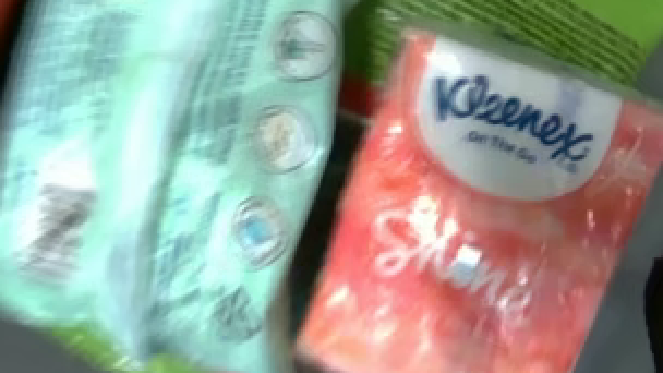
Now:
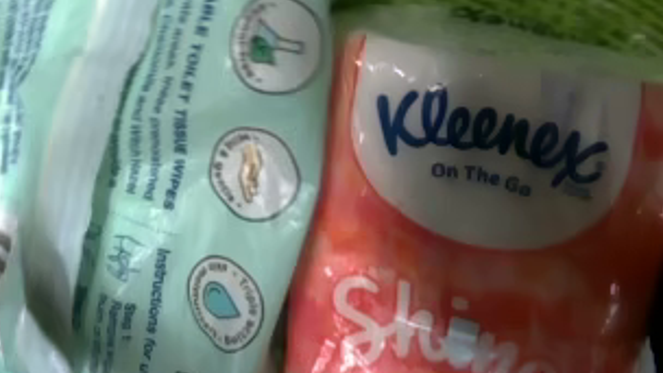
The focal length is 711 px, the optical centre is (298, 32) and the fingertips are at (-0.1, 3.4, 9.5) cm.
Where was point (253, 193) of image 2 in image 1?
[284, 151]
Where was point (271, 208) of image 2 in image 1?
[296, 161]
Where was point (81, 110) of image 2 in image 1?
[157, 94]
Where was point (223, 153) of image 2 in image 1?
[264, 123]
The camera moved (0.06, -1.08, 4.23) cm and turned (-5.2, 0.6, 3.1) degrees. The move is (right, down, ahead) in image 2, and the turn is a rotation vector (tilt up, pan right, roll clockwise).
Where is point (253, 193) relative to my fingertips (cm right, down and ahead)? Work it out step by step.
Match in image 1: (284, 151)
Lens distortion: small
With the camera's turn undone = (284, 151) rotated by (5.2, -0.6, -3.1) degrees = (281, 86)
Shift in y = 86 − 193 = -107 px
Pixels from centre = 86 − 32 = 54 px
Depth = (focal length × move down − pixels from centre × move ahead) ÷ shift = (711 × (-1.08) − 54 × 4.23) ÷ (-107) = (-767.88 − 228.42) ÷ (-107) = -996.3 ÷ (-107) = 9.3 cm
Right of the camera = (x − centre x) × depth ÷ focal length = (253 − 298) × 9.3 ÷ 711 = -0.6 cm
Down from the camera = (y − centre y) × depth ÷ focal length = (193 − 32) × 9.3 ÷ 711 = 2.1 cm
Offset = (right, down, depth) − fingertips = (-0.6, 2.1, 9.3) − (-0.1, 3.4, 9.5) = (-0.5, -1.3, -0.2) cm
Between the fingers? maybe
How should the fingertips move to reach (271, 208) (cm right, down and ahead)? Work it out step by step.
Match in image 1: (296, 161)
Lens distortion: small
With the camera's turn undone = (296, 161) rotated by (5.2, -0.6, -3.1) degrees = (294, 95)
Shift in y = 95 − 208 = -113 px
Pixels from centre = 95 − 32 = 63 px
Depth = (focal length × move down − pixels from centre × move ahead) ÷ shift = (711 × (-1.08) − 63 × 4.23) ÷ (-113) = (-767.88 − 266.49) ÷ (-113) = -1034.37 ÷ (-113) = 9.2 cm
Right of the camera = (x − centre x) × depth ÷ focal length = (271 − 298) × 9.2 ÷ 711 = -0.3 cm
Down from the camera = (y − centre y) × depth ÷ focal length = (208 − 32) × 9.2 ÷ 711 = 2.3 cm
Offset = (right, down, depth) − fingertips = (-0.3, 2.3, 9.2) − (-0.1, 3.4, 9.5) = (-0.2, -1.1, -0.3) cm
Between the fingers? maybe
